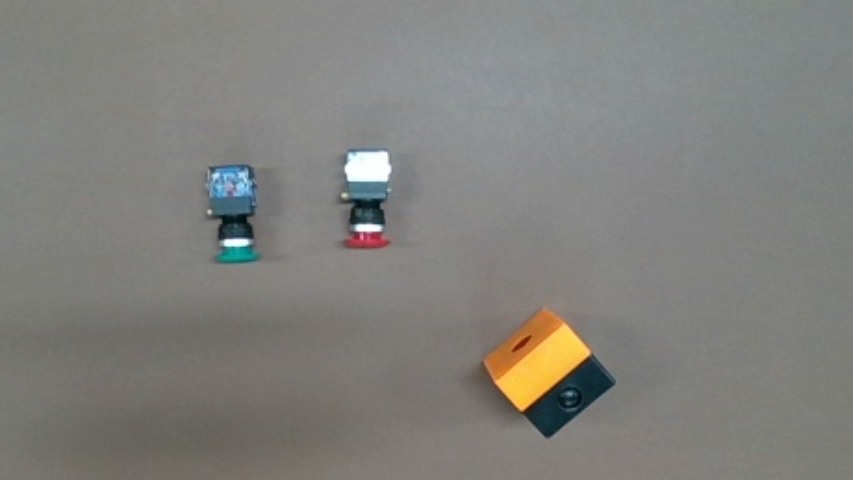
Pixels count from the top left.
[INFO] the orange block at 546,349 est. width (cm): 7.1
